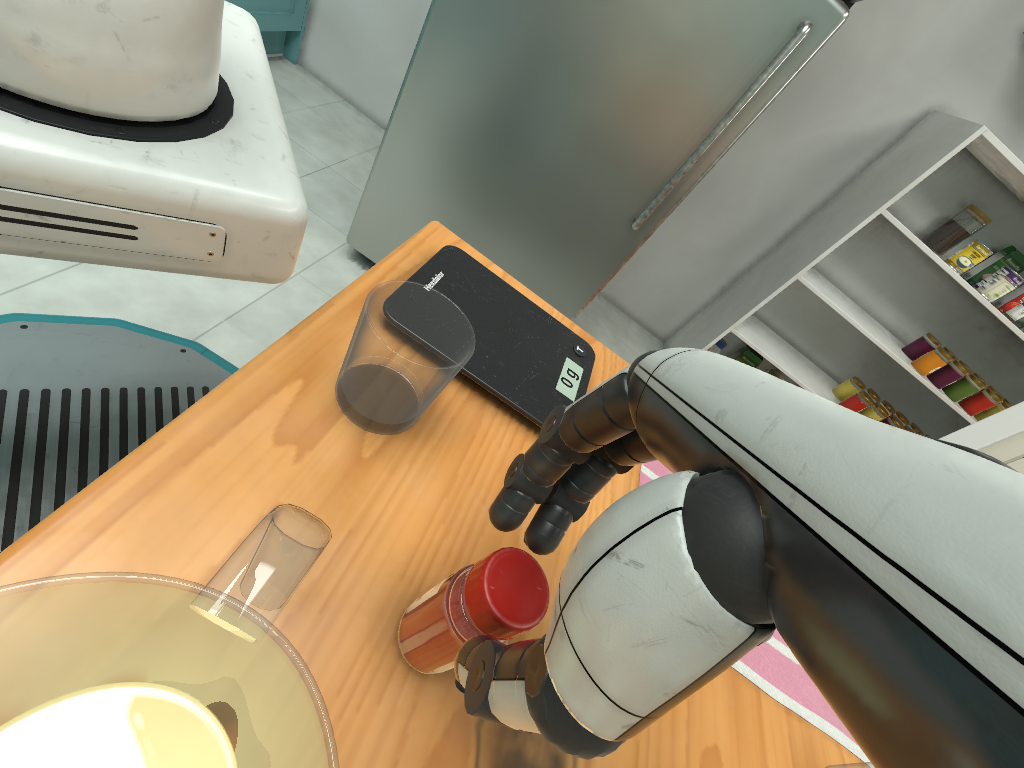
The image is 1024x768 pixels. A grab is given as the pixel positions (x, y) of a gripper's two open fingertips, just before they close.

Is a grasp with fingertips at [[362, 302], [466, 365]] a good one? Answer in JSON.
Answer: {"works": true}

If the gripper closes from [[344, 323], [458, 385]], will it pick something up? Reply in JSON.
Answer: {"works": true}

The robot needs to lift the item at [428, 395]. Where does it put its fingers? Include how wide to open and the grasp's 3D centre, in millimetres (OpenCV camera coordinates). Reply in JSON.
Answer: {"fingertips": [[349, 317], [460, 380]], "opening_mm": 90, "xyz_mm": [-76, -24, 328]}

